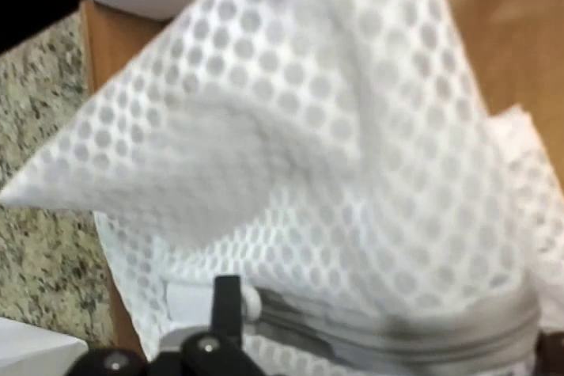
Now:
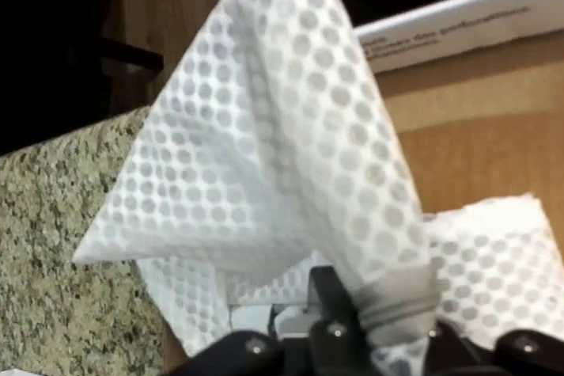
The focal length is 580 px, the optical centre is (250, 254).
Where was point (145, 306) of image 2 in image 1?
[89, 239]
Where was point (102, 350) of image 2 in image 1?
[55, 288]
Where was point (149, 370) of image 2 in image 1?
[100, 306]
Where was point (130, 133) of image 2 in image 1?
[53, 50]
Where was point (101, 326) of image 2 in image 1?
[51, 263]
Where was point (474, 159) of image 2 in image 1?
hidden
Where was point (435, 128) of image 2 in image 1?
hidden
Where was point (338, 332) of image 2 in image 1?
on the gripper
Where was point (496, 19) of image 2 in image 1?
out of view
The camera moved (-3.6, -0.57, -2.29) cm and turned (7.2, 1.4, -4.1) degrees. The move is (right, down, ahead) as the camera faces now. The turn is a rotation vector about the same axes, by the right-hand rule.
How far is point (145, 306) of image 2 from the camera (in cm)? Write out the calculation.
In image 1: (89, 239)
Lens distortion: small
Corrected for the turn = (89, 239) rotated by (-7.2, -1.4, 4.1) degrees = (72, 300)
Disparity in x = 72 − 145 = -73 px
Pixels from centre = 72 − 250 = -178 px
Depth = (focal length × move right − pixels from centre × move ahead) ÷ disparity = (580 × (-3.6) − (-178) × (-2.29)) ÷ (-73) = (-2088 − 407.62) ÷ (-73) = -2495.62 ÷ (-73) = 34.2 cm
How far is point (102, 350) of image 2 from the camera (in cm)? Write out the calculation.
In image 1: (55, 288)
Lens distortion: small
Corrected for the turn = (55, 288) rotated by (-7.2, -1.4, 4.1) degrees = (32, 348)
Disparity in x = 32 − 102 = -70 px
Pixels from centre = 32 − 250 = -218 px
Depth = (focal length × move right − pixels from centre × move ahead) ÷ disparity = (580 × (-3.6) − (-218) × (-2.29)) ÷ (-70) = (-2088 − 499.22) ÷ (-70) = -2587.22 ÷ (-70) = 37.0 cm
